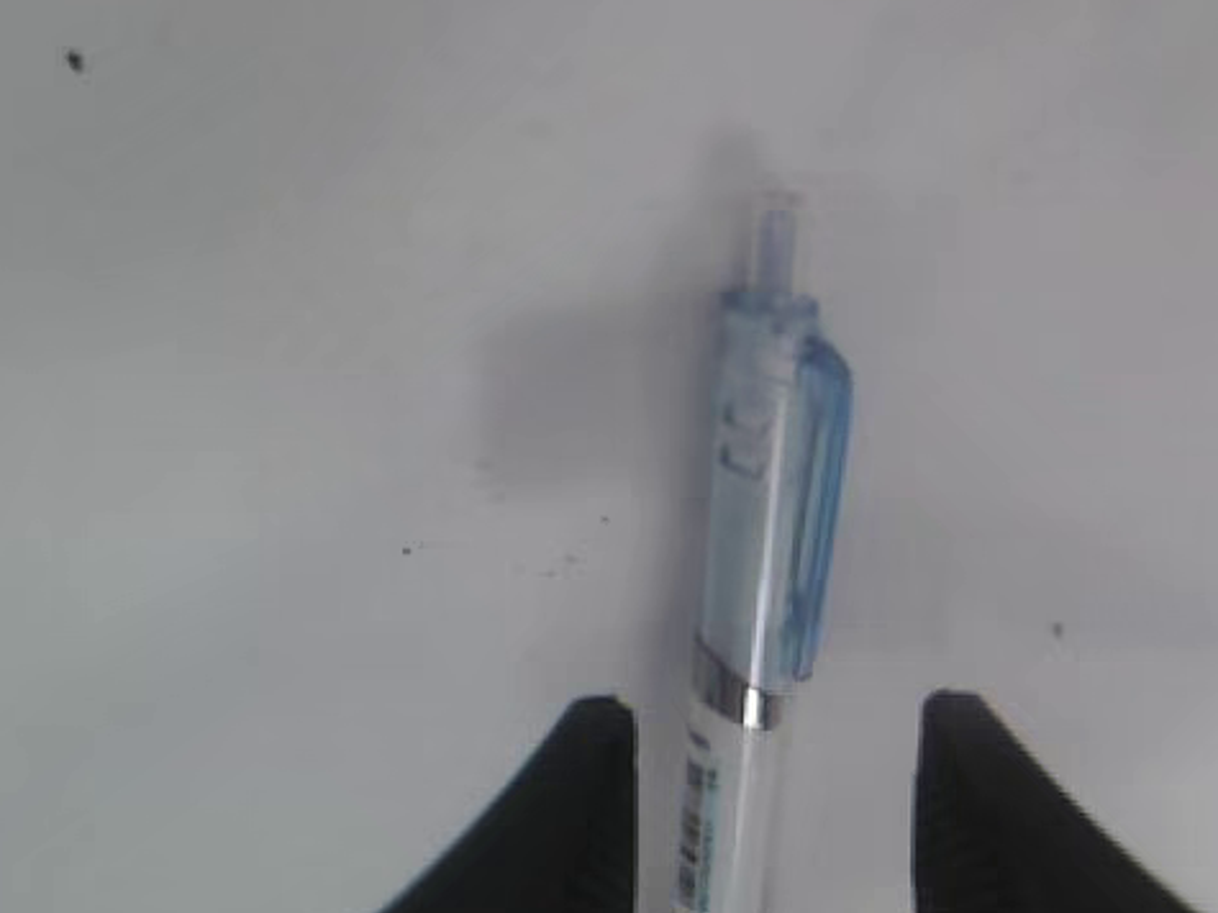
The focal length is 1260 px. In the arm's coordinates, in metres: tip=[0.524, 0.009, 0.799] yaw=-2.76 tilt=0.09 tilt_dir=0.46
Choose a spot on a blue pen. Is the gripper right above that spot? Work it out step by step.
Blue pen: pixel (757, 627)
Spot straight below the gripper: (794, 633)
Gap right in the picture ≈ -0.004 m
Gap up in the picture ≈ 0.001 m
Picture right, in the arm's axes = (cos(yaw), sin(yaw)) = (cos(-2.76), sin(-2.76)) = (-0.928, -0.372)
Picture up, in the arm's axes = (-sin(yaw), cos(yaw)) = (0.372, -0.928)
Move = gap right · picture right + gap up · picture up = -0.004 · (-0.928, -0.372) + 0.001 · (0.372, -0.928) = (0.004, 0.001) m
New position = tip + move = (0.524, 0.009) + (0.004, 0.001) = (0.528, 0.010) m
Length of the move = √(0.004² + 0.001²) = 0.004 m
Lined up (within 0.02 m)? 0.004 < 0.02, so yes
